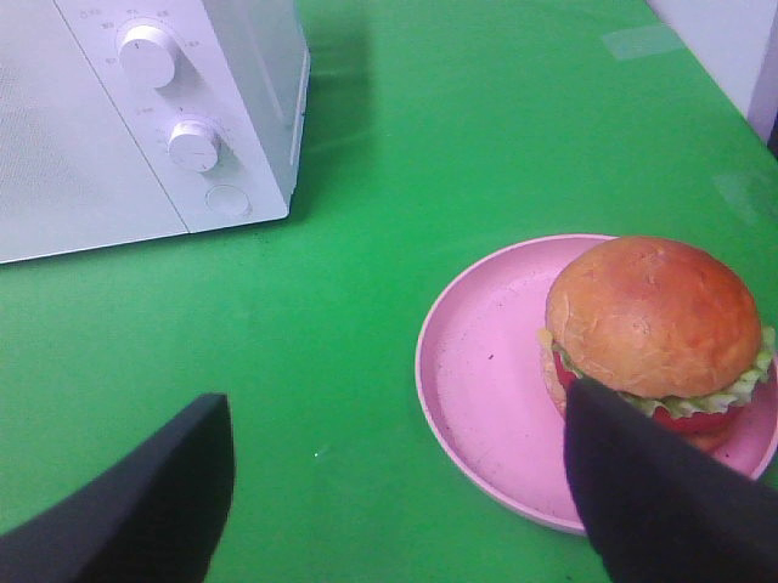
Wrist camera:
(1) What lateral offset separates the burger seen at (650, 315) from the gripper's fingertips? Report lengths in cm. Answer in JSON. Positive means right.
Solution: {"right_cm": 12.6}
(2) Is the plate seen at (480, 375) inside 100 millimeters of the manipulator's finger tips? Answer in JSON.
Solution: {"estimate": false}
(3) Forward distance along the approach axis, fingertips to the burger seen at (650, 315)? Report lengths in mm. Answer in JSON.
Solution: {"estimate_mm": 157}
